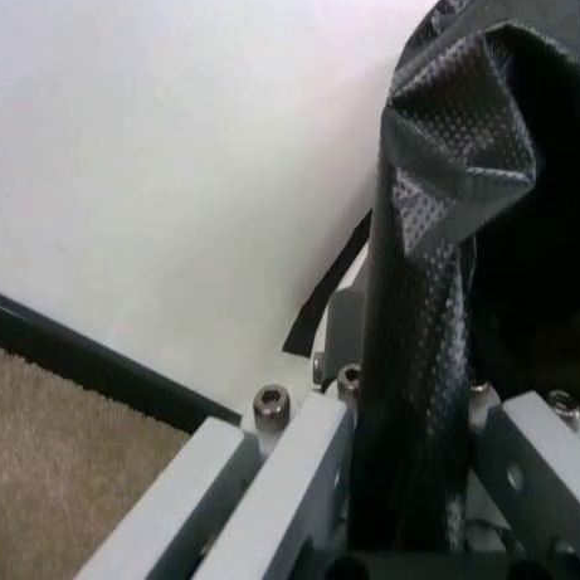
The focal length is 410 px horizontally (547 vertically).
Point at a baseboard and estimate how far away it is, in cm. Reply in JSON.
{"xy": [4, 322], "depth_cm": 39.0}
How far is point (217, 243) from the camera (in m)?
0.384
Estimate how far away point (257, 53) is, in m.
0.308
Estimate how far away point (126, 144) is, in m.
0.326
